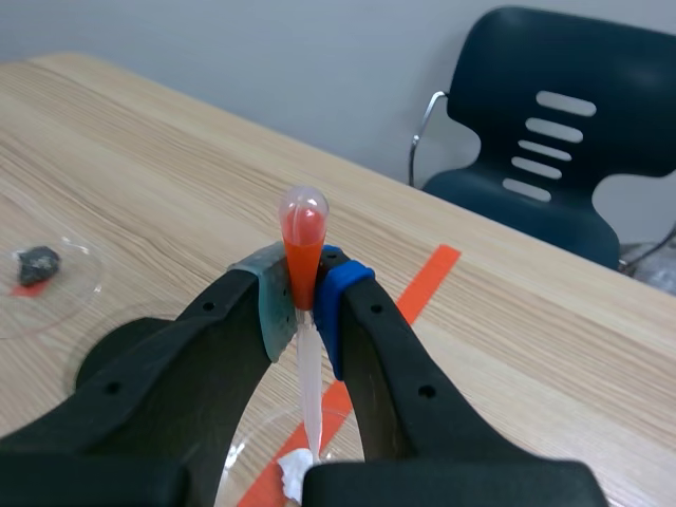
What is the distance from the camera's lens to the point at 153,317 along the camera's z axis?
0.283 metres

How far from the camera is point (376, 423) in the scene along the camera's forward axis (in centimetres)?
7.5

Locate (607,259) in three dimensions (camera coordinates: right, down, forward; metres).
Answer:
(0.531, 0.016, 0.826)

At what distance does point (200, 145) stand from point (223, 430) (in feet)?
1.366

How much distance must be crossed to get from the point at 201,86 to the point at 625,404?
3.077 ft

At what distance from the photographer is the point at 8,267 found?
1.008ft

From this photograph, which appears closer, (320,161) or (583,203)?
(320,161)

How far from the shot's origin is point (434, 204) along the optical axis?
15.87 inches

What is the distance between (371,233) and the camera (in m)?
0.366

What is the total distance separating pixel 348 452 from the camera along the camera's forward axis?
229 mm

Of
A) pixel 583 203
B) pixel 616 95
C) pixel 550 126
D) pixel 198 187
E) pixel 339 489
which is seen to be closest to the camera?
pixel 339 489

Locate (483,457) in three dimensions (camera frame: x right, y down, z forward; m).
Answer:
(0.018, 0.027, 0.053)

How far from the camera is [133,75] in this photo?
571mm

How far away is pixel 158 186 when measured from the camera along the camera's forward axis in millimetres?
393

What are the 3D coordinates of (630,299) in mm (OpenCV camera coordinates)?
(231, 39, 330)

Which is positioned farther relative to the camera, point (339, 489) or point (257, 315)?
point (257, 315)

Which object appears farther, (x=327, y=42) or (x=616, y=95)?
(x=327, y=42)

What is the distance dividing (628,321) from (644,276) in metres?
1.210

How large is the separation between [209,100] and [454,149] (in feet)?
1.940

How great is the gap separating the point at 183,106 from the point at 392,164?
2.070 feet

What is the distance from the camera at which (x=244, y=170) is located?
423 millimetres

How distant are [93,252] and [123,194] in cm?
7.7

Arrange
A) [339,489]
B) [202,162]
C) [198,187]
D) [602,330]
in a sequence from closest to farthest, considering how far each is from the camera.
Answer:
[339,489] → [602,330] → [198,187] → [202,162]
